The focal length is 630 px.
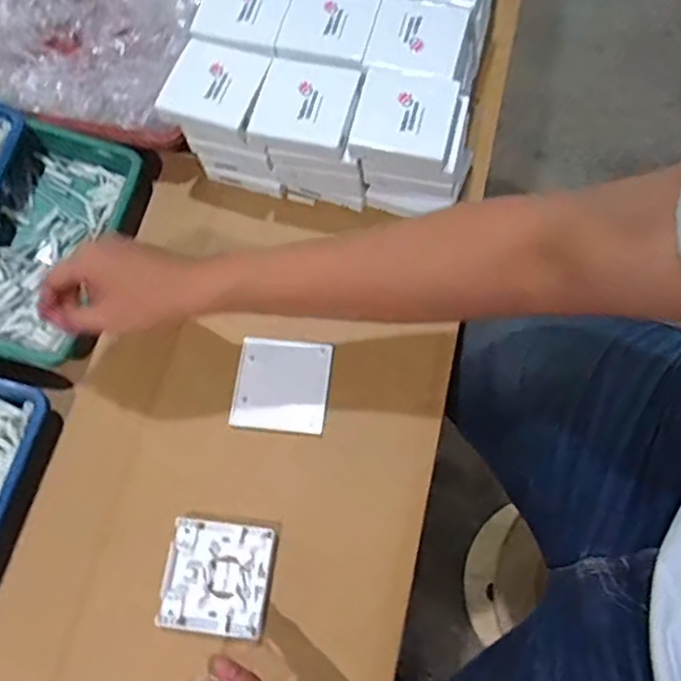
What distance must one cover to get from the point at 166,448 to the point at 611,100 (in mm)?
1501

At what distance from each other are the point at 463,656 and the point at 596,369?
0.80 meters

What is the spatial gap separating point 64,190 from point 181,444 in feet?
0.96

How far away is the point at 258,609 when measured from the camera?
20.32 inches

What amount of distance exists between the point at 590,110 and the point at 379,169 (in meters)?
1.27

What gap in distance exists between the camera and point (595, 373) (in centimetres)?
53.6

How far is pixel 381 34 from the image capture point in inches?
23.10

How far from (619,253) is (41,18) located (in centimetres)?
69.2

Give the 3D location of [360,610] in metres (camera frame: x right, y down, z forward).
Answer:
(0.017, 0.226, 0.520)

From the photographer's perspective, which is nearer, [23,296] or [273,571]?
[273,571]

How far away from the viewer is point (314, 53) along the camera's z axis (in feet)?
1.95

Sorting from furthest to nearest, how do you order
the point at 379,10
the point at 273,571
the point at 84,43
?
the point at 84,43 > the point at 379,10 > the point at 273,571

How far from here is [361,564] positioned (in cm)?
53.3

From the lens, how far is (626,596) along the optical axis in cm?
45.0

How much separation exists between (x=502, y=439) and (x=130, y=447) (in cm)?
34.6

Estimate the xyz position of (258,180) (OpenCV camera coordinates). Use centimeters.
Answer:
(-8.4, -16.4, 64.7)

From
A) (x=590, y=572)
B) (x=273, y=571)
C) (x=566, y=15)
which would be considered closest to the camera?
(x=590, y=572)

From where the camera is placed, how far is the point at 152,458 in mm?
578

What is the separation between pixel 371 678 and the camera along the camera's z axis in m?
0.50

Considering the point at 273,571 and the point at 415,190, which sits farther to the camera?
the point at 415,190

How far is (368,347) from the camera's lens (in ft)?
1.97

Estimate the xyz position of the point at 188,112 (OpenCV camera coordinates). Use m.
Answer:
(-0.138, -0.207, 0.576)
